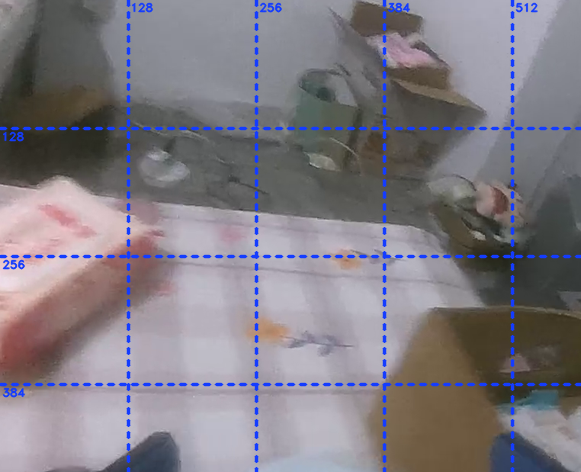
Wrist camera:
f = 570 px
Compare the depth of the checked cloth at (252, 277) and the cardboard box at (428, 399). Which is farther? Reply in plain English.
The checked cloth is further.
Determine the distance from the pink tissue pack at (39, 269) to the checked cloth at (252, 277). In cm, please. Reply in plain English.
Estimated: 19.8 cm.
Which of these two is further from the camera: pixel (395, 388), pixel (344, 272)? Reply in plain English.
Pixel (344, 272), it's more distant.
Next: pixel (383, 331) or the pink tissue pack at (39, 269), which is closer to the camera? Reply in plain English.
The pink tissue pack at (39, 269) sits closer.
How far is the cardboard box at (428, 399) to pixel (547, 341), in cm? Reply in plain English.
14.5 cm or so.
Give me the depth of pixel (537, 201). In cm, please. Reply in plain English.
I'd say 167.6 cm.
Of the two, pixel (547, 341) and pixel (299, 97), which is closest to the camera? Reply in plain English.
Should be pixel (547, 341).
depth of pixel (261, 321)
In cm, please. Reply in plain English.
It's about 45.8 cm away.
